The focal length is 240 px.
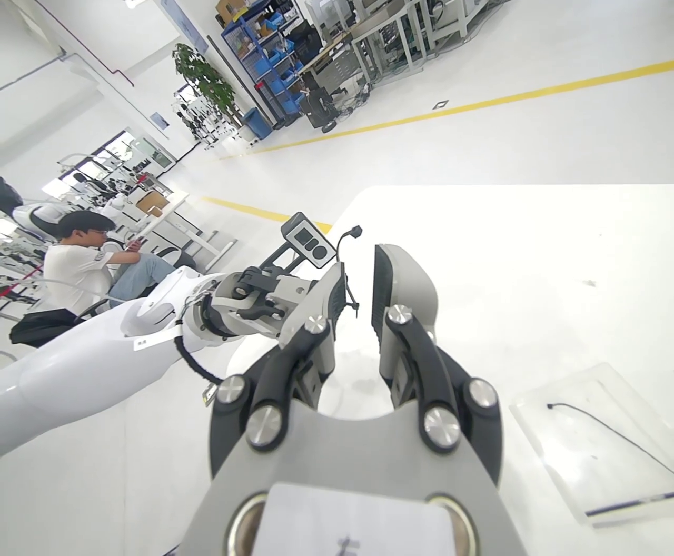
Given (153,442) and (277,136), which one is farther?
(277,136)

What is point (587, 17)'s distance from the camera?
209.4 cm

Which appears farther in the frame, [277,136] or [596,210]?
[277,136]

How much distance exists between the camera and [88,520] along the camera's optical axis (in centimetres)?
134.6

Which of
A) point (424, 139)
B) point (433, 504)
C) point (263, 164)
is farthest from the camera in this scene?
point (263, 164)

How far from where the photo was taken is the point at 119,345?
0.231m

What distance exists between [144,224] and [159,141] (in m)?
4.599

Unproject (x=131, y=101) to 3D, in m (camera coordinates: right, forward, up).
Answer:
(-4.790, 4.978, 3.377)

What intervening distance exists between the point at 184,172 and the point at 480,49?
6192 mm

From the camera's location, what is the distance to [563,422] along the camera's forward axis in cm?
23.6

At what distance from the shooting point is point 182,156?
572.4cm

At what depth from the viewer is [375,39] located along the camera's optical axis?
3.534 metres

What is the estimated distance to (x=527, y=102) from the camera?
5.756ft

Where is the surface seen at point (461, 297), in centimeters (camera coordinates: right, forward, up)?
(16.2, 36.4, -5.8)

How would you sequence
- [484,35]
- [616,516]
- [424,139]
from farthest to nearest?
[484,35]
[424,139]
[616,516]

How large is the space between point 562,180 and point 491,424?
1.638 metres

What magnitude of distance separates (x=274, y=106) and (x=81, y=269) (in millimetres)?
4332

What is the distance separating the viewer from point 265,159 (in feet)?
13.804

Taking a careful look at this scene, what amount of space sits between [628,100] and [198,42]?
19.708 ft

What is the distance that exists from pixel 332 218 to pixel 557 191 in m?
1.768

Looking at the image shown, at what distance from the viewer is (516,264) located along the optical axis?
1.172 ft

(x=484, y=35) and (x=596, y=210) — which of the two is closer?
(x=596, y=210)

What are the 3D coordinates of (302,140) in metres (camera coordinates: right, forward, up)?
(-0.908, 3.870, 1.978)
